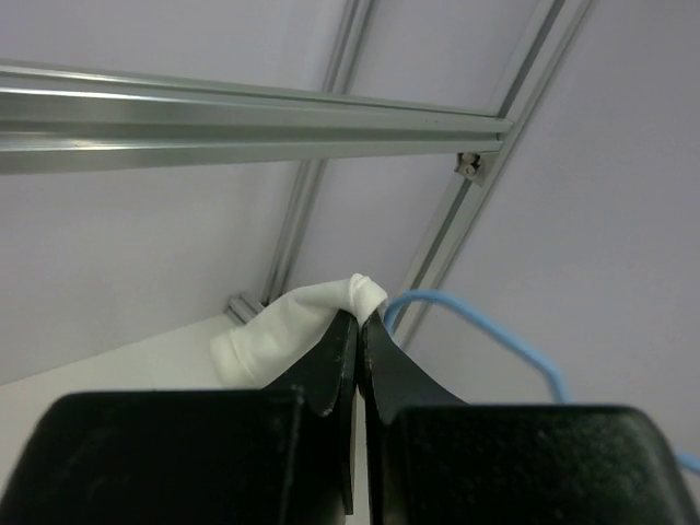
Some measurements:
Could you check which is nearer to the camera, the spot at (x=9, y=369) or the spot at (x=556, y=209)? -> The spot at (x=556, y=209)
In this image, which is closer: the spot at (x=566, y=307) or the spot at (x=417, y=397)? -> The spot at (x=417, y=397)
What's the camera's distance to the spot at (x=60, y=112), in centimetres? Roughly is fine. -> 15 cm
